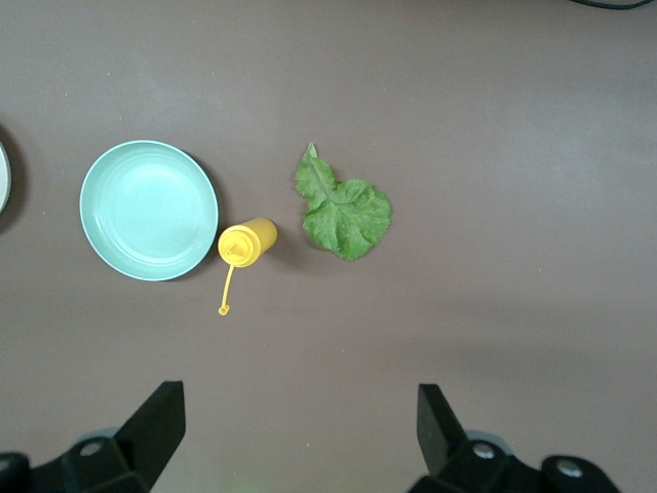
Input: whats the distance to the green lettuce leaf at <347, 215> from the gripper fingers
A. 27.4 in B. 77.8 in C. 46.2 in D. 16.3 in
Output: D. 16.3 in
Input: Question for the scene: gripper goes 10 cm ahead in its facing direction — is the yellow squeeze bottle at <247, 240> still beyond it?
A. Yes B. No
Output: A. Yes
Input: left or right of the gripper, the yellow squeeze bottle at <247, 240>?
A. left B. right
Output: A. left
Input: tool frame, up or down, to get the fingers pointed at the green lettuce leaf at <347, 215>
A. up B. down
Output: A. up
